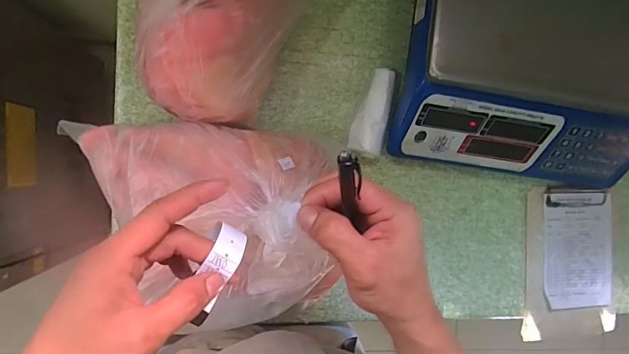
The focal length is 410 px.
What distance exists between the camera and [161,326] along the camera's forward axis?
23.6 centimetres

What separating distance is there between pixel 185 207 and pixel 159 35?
0.655 feet

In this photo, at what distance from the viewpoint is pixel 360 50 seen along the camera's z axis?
1.738ft

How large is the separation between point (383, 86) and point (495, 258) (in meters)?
0.29

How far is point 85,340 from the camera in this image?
22.1 cm

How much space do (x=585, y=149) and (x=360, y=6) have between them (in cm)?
34.1

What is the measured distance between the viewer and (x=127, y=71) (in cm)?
48.7

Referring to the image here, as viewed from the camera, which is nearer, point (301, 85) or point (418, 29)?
point (418, 29)

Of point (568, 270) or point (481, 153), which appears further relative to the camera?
point (568, 270)

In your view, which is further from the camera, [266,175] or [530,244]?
[530,244]

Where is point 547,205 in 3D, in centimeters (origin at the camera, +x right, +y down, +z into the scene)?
(33.1, 4.1, 57.5)

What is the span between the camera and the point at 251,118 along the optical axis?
0.45 meters

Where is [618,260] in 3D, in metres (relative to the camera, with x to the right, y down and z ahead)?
(0.452, 0.124, 0.603)

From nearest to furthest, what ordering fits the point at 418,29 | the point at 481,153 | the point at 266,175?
the point at 266,175
the point at 418,29
the point at 481,153

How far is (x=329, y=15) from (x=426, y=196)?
271 millimetres

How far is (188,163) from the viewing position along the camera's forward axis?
1.280 ft

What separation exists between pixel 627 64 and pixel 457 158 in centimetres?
21.6

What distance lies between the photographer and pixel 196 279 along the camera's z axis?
0.869 feet

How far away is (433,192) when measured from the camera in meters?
0.55

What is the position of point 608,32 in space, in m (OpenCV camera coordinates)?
(0.358, -0.176, 0.493)

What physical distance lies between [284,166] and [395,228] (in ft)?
0.52

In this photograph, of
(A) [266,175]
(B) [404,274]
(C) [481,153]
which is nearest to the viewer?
(B) [404,274]

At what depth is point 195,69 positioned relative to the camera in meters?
0.38
